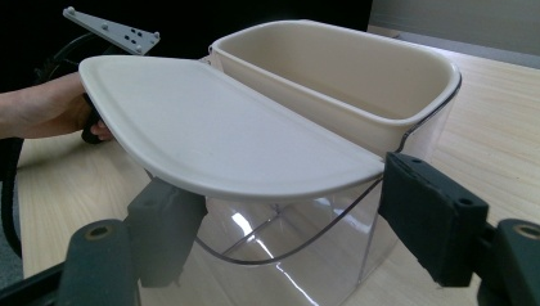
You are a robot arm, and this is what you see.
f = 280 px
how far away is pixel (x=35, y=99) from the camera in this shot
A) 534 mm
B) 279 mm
B
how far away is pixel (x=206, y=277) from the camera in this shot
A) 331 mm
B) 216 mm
B
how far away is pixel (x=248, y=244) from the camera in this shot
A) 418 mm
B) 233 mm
B
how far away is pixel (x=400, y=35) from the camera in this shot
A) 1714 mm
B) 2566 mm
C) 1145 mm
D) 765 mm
A
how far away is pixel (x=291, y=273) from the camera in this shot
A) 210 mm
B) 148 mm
A
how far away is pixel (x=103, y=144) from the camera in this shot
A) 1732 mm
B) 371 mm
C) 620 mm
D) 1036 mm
B
